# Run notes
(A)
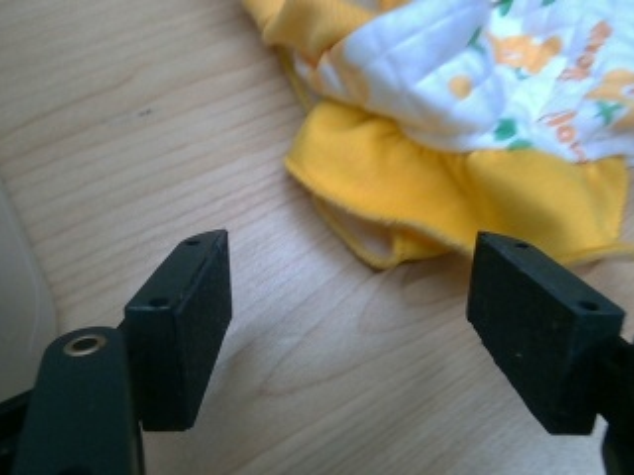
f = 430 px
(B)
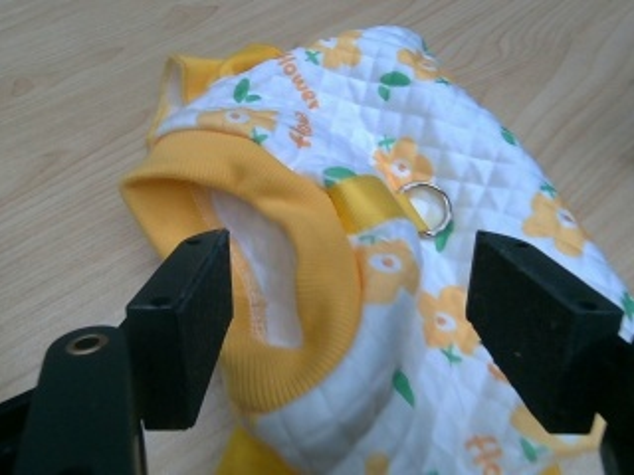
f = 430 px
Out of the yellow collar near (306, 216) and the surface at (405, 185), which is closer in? the yellow collar near (306, 216)
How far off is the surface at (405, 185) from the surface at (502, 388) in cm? 9.0 cm
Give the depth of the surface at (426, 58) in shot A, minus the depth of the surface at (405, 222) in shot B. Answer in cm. -3.4 cm
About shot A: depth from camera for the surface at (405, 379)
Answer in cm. 11.4 cm
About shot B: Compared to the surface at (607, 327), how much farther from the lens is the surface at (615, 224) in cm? 13.1 cm
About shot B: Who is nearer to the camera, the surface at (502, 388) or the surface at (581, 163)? the surface at (502, 388)
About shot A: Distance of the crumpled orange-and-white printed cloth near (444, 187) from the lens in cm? 12.7 cm
